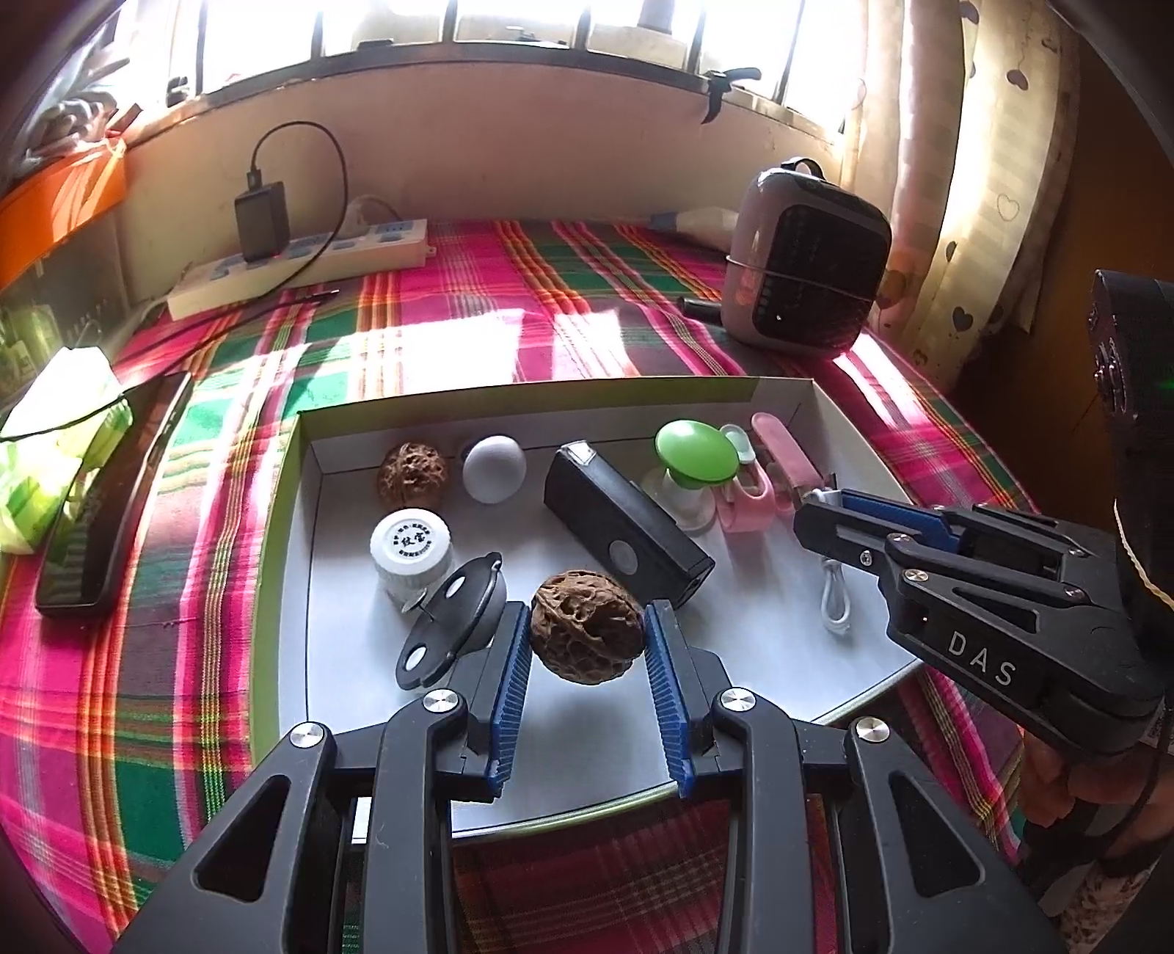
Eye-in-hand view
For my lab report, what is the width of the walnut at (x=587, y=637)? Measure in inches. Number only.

1.1

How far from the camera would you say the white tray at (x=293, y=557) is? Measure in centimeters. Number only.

12.8

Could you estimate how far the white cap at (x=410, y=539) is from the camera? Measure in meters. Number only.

0.136

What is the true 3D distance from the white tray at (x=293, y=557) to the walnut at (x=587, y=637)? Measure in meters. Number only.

0.102

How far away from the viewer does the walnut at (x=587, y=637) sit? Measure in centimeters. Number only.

10.5

